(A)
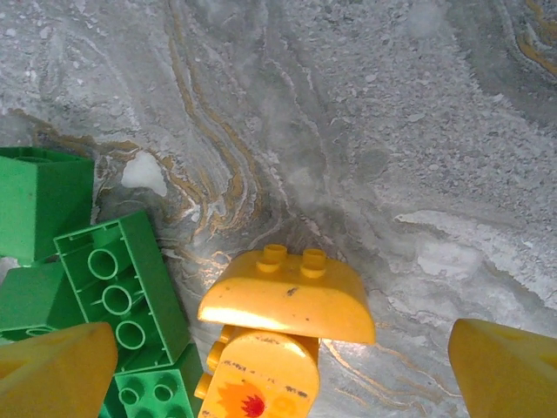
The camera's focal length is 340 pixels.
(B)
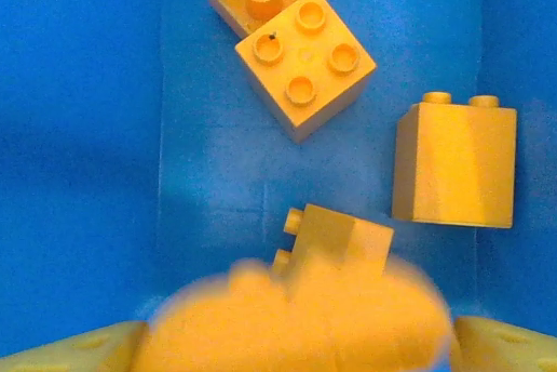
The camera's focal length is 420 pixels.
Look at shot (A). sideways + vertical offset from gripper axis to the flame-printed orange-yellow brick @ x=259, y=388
I'd say 0.008 m left and 0.041 m down.
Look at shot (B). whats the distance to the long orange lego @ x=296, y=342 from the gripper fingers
It measures 0.015 m.
